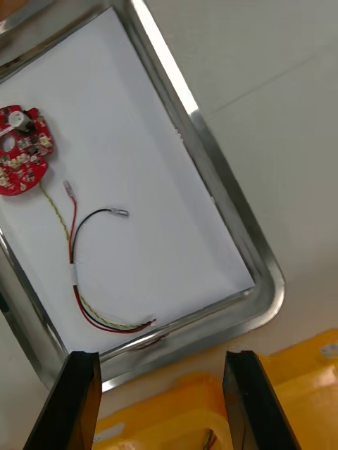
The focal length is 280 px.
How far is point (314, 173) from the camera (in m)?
0.26
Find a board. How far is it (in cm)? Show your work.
Position in the image: (21, 159)
Edges: (27, 110), (27, 190)
Apparent size = 190 − 110 = 80 px
Actual size ≈ 8.1 cm
Distance = focal length × actual size / apparent size = 280 × 8.1 / 80 = 28.4 cm
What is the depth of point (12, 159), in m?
0.28
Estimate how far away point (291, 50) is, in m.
0.25
